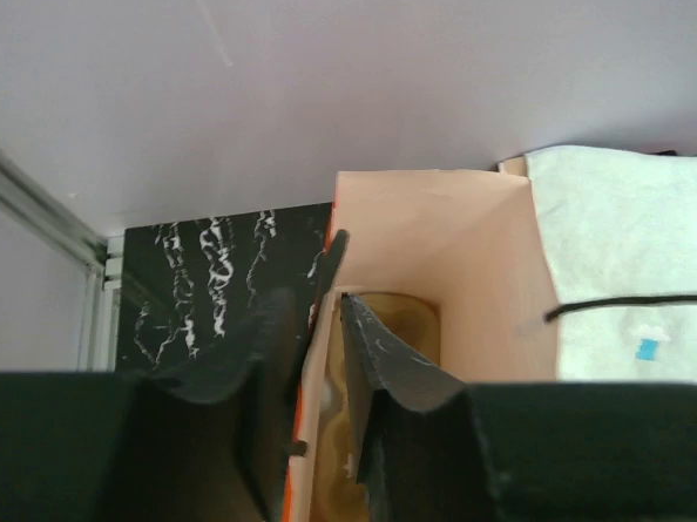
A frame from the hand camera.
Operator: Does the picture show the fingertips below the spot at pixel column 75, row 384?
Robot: No
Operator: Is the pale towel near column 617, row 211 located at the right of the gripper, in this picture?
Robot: Yes
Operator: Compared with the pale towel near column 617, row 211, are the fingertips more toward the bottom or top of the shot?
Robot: Bottom
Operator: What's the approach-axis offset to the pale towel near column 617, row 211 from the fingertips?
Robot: About 24.9 cm
